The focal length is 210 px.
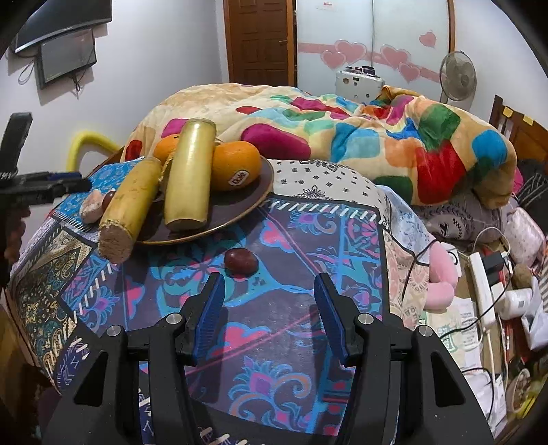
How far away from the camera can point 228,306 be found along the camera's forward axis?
13.5 cm

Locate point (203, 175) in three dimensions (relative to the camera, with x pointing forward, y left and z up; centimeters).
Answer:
(16.4, 5.2, 4.2)

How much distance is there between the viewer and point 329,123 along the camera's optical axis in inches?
18.33

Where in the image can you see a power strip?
(482, 291)

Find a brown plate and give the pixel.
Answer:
(239, 205)

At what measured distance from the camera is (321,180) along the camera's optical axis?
0.233 metres

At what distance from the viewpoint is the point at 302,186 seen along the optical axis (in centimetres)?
23.2

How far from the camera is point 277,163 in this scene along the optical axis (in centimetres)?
26.1

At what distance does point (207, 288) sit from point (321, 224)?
0.120 metres

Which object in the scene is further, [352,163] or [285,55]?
[285,55]

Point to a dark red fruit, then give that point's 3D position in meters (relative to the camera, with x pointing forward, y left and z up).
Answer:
(240,262), at (0.150, 0.019, -0.025)

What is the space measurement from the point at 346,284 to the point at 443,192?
15.85 inches

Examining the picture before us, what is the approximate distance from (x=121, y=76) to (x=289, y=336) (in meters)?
1.731

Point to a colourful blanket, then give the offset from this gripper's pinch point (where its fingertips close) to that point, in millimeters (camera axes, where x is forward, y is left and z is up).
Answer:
[342, 137], offset (317, -174, 248)

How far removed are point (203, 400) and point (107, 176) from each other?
0.400m

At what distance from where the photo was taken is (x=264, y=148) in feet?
1.339

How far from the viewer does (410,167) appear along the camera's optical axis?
373mm

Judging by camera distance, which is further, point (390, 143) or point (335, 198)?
point (390, 143)

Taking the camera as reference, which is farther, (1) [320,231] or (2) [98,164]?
(2) [98,164]

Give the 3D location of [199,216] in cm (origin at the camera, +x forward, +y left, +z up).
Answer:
(15.2, 5.1, 0.8)

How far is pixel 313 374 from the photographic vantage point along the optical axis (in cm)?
9.8
